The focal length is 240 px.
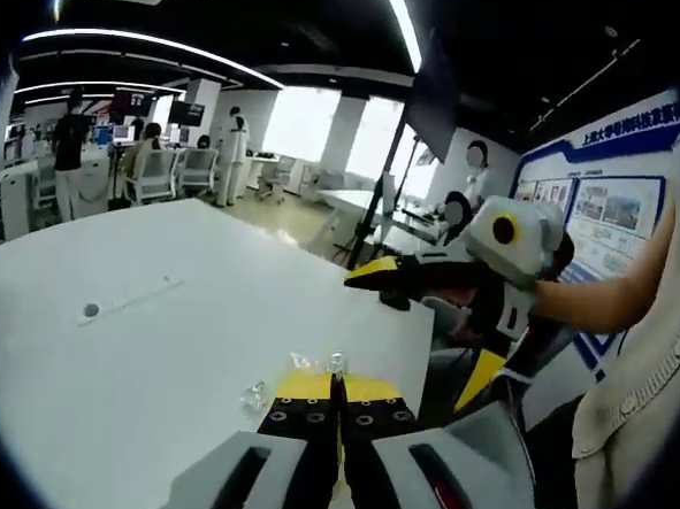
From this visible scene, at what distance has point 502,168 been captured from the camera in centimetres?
367.8

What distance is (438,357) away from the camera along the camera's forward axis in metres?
0.858

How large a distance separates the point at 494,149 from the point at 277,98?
16.175ft

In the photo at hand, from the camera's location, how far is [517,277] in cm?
16.6

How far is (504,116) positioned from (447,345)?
380.0cm

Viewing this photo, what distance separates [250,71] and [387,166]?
4782 mm

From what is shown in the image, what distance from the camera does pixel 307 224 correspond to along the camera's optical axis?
386.8 cm

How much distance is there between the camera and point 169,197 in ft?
7.089

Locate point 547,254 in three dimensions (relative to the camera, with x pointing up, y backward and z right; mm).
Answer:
(1, -152, 177)

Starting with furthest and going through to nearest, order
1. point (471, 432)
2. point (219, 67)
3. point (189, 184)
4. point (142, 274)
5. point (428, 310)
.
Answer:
point (219, 67) > point (189, 184) > point (428, 310) > point (142, 274) > point (471, 432)

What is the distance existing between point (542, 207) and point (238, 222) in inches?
38.84

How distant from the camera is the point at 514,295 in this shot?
6.67 inches

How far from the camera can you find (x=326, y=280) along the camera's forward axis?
716 millimetres

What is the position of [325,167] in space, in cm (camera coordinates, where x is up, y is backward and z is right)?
(186.5, -496.3, -31.6)

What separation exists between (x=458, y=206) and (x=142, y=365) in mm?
1948

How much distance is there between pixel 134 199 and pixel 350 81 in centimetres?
440.9

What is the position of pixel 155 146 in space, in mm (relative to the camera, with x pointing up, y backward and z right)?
(1110, -1758, -1856)

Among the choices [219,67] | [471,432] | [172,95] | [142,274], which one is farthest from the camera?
[172,95]

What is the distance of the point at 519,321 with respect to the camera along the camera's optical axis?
156 millimetres

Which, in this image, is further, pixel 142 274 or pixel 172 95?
pixel 172 95

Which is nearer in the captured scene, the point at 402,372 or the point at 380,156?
the point at 402,372

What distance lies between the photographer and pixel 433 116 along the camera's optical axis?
729mm

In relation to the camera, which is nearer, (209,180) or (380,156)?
(209,180)
